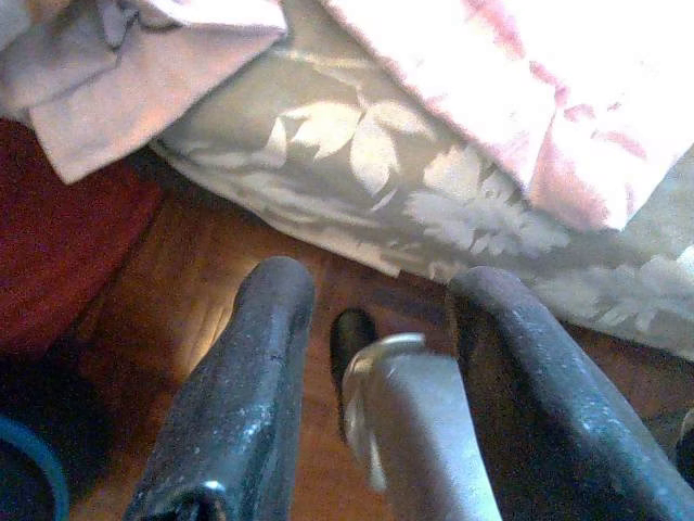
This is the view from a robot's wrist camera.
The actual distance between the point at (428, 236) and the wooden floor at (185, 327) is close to 446 mm.
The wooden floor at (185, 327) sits 625 mm from the camera.
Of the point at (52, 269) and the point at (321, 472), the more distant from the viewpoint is the point at (321, 472).
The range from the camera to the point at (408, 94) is 229 mm.
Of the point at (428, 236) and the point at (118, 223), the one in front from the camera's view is the point at (428, 236).
